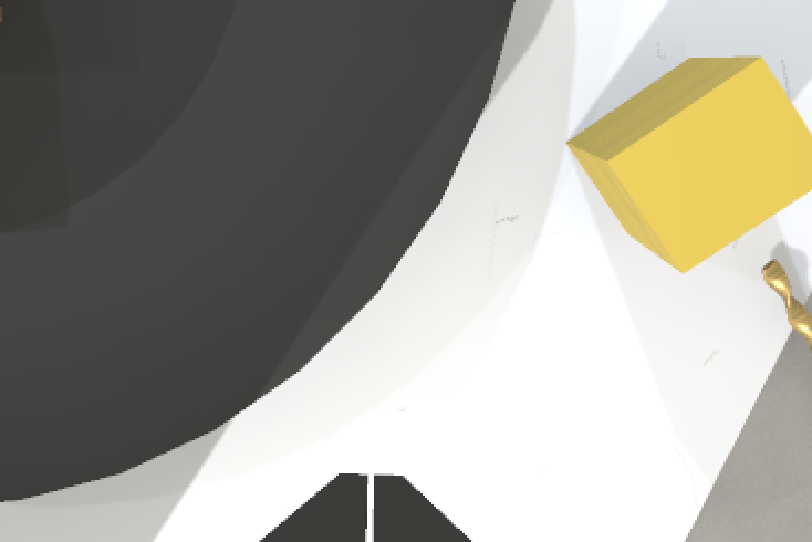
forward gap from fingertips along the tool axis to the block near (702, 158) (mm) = 40
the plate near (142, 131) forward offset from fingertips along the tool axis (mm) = 72
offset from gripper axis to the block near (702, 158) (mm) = 53 right and 43 up
